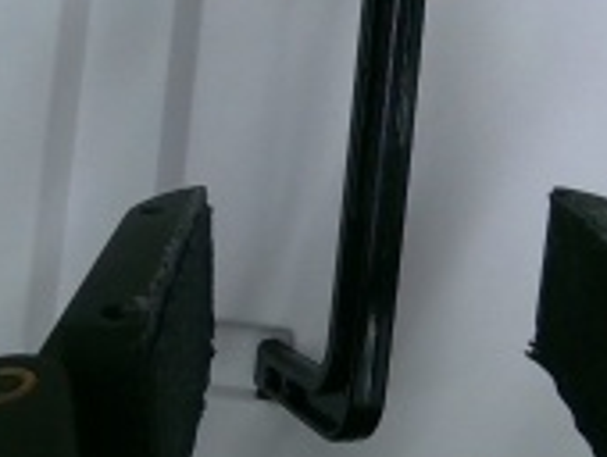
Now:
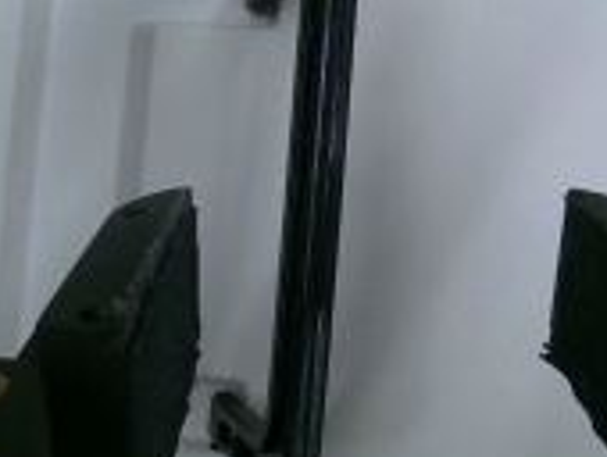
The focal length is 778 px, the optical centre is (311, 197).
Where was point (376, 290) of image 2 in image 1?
[430, 238]
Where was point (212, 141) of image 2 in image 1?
[262, 82]
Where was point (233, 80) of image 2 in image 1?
[286, 20]
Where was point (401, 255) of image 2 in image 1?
[456, 202]
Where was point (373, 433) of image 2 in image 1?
[423, 385]
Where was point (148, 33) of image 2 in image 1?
out of view
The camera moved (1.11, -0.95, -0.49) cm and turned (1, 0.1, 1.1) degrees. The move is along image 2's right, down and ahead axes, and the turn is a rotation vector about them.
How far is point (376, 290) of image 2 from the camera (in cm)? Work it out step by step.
Match in image 1: (430, 238)
Lens distortion: small
Corrected for the turn = (430, 238) rotated by (-1, -0.1, -1.1) degrees = (430, 249)
Parallax in x = 430 − 376 = 54 px
Pixels from centre = 430 − 311 = 119 px
Depth = (focal length × move right − pixels from centre × move ahead) / parallax = (778 × 1.11 − 119 × (-0.49)) / 54 = (863.58 − (-58.31)) / 54 = 921.89 / 54 = 17.1 cm
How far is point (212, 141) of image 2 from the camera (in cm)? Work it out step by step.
Match in image 1: (262, 82)
Lens distortion: small
Corrected for the turn = (262, 82) rotated by (-1, -0.1, -1.1) degrees = (259, 97)
Parallax in x = 259 − 212 = 47 px
Pixels from centre = 259 − 311 = -52 px
Depth = (focal length × move right − pixels from centre × move ahead) / parallax = (778 × 1.11 − (-52) × (-0.49)) / 47 = (863.58 − 25.48) / 47 = 838.1 / 47 = 17.8 cm
